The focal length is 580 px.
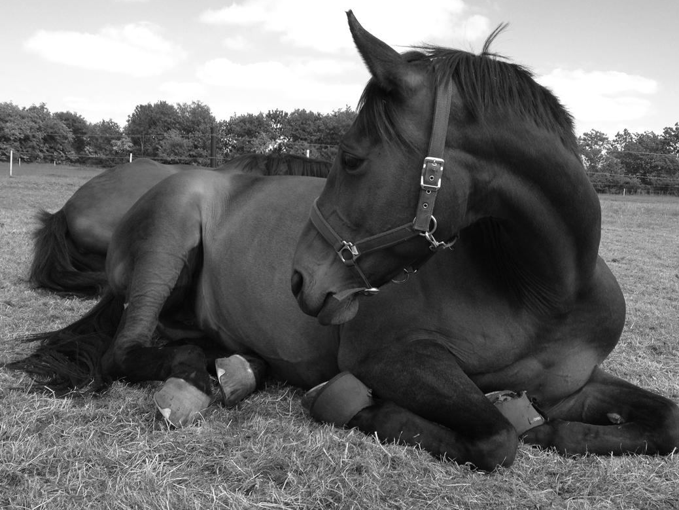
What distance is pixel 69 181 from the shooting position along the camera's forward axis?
71.7 feet

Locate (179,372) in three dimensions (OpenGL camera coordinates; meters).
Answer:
(-0.83, -0.61, -3.02)

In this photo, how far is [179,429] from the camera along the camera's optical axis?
2649 mm

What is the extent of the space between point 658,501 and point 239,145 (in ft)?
83.1

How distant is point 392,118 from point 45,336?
2.90 m

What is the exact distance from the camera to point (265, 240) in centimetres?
356

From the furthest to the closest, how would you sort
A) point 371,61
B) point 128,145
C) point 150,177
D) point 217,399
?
point 128,145 > point 150,177 > point 217,399 > point 371,61

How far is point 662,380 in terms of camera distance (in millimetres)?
3757

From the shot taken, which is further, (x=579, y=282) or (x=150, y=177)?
(x=150, y=177)

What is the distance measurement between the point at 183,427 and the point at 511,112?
6.58 ft

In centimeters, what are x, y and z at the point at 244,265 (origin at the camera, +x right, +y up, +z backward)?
(-58, -6, -357)

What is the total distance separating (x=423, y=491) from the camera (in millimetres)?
2092

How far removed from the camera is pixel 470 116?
7.53 ft

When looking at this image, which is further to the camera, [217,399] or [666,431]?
[217,399]

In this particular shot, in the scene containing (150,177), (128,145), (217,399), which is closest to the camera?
(217,399)

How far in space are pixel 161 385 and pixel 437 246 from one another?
1.90m

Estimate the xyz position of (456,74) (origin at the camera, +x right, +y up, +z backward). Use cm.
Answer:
(47, 72, -233)

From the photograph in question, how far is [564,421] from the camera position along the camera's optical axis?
274 centimetres

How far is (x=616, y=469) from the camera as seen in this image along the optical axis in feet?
7.76

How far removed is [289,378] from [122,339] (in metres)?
1.00

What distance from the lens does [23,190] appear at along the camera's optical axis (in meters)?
17.8

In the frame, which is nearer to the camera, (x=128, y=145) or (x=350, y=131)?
(x=350, y=131)

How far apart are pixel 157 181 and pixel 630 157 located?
29892mm
